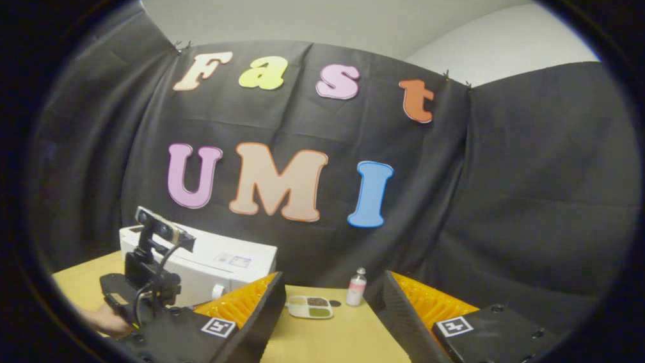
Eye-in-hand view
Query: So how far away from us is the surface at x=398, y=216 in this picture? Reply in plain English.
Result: The camera is 842 mm from the surface at x=398, y=216.
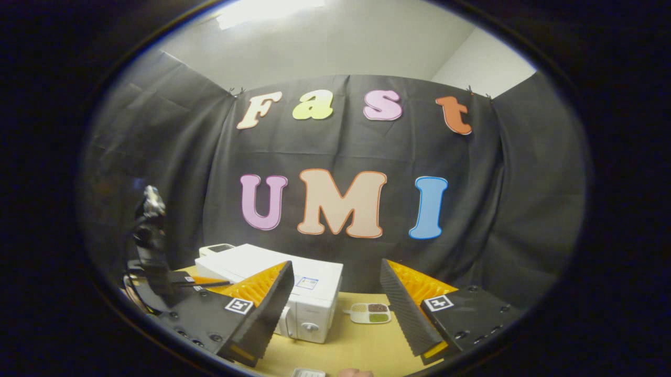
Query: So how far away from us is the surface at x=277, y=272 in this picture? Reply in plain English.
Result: The camera is 120 mm from the surface at x=277, y=272.
